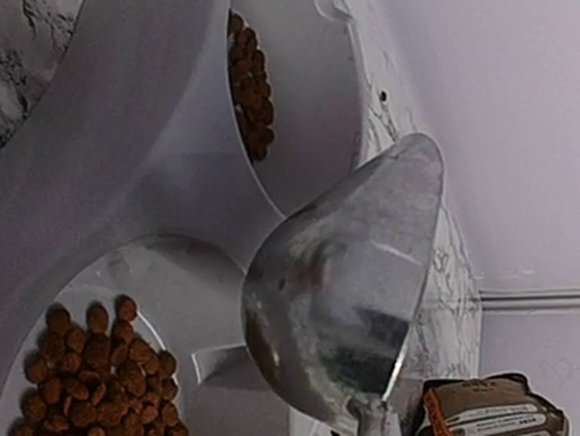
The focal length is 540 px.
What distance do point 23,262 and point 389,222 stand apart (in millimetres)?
82

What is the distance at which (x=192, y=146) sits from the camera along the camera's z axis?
0.482 feet

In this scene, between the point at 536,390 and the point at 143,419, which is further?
the point at 536,390

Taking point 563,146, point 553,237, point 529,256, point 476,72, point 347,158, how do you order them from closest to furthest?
1. point 347,158
2. point 476,72
3. point 563,146
4. point 553,237
5. point 529,256

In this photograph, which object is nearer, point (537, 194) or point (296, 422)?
point (296, 422)

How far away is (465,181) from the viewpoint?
71.0 centimetres

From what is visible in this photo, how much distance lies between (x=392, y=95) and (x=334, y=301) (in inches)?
16.15

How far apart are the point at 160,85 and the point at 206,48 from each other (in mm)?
18

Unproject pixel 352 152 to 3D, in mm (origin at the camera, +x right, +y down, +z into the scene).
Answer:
(31, -32, 265)

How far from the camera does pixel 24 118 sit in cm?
15.3

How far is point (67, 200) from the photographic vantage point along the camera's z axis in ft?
0.40

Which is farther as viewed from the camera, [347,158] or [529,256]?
[529,256]

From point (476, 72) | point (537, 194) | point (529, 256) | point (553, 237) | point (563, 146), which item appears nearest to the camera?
point (476, 72)

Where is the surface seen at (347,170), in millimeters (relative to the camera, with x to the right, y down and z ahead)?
(28, -23, 260)

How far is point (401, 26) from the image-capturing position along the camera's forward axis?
0.51 metres

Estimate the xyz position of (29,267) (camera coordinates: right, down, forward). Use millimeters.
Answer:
(-54, 11, 103)

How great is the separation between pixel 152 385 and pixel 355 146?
151 millimetres

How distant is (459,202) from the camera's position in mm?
754

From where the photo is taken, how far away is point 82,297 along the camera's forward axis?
0.16 metres

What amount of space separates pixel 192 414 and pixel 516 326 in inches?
36.62

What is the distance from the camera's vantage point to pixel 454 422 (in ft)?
1.43

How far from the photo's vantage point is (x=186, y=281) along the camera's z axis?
16.8 centimetres

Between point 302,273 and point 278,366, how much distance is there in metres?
0.02
